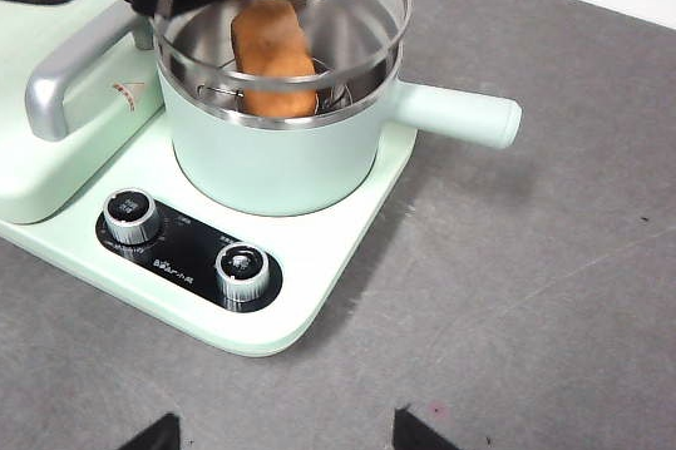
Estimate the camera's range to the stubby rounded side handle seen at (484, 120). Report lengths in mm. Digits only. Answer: 360
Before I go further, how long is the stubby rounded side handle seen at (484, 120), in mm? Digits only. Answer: 79
